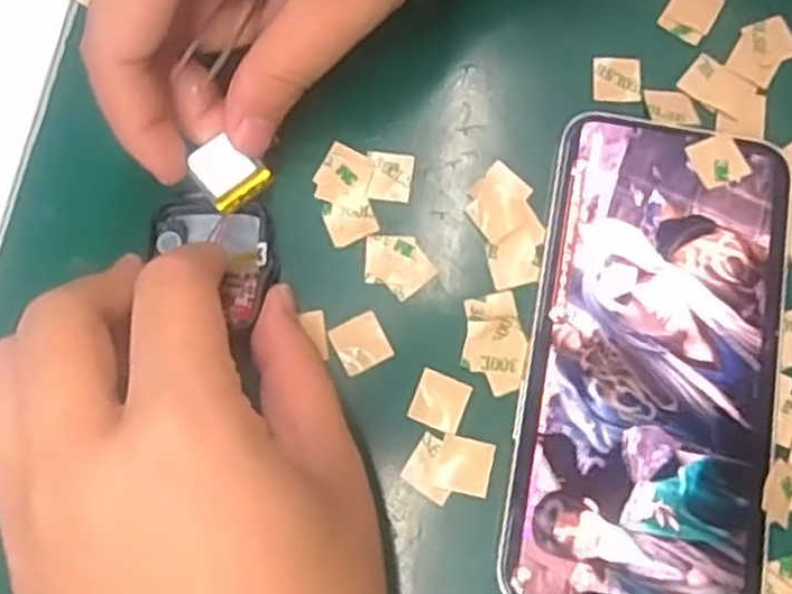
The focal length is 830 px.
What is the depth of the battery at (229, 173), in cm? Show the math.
Edges: (206, 142), (249, 199)
Actual span ≈ 2.1 cm
Apparent span = sqrt((249 - 206)^2 + (199 - 142)^2) = 71 px
Distance from the camera = focal length * actual span / apparent span = 830 * 2.1 / 71 = 24.5 cm
